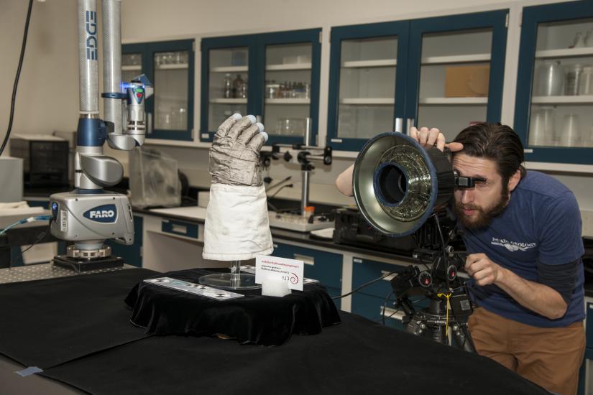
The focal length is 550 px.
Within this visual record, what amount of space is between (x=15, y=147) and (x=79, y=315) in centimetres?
373

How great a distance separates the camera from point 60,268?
1793 millimetres

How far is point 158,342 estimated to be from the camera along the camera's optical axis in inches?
46.8

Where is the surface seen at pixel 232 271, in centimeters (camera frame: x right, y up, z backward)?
(-16, -19, -141)

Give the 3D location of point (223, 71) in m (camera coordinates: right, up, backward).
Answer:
(-0.51, 0.88, -3.86)

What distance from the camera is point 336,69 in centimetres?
326

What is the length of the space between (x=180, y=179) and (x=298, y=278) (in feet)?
10.6

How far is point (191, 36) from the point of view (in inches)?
155

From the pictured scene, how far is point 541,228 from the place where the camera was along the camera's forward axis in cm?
164

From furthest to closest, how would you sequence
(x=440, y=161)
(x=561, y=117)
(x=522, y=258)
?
(x=561, y=117) > (x=522, y=258) > (x=440, y=161)

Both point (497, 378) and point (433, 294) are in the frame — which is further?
point (433, 294)

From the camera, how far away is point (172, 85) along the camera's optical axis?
13.7ft

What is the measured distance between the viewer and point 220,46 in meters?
3.79

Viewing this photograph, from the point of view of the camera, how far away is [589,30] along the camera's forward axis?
8.22 feet

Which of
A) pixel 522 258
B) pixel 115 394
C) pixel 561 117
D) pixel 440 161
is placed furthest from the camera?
pixel 561 117

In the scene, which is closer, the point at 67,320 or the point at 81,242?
the point at 67,320

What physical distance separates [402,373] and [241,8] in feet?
12.4

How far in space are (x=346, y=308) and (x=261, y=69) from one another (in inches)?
65.6

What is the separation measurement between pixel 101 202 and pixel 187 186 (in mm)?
2803

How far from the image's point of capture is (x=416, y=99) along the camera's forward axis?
2.96 metres

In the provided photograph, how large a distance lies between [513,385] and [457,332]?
1.12 feet

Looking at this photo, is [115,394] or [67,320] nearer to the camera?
[115,394]

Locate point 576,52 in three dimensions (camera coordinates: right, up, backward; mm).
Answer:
(1296, 672, -2555)
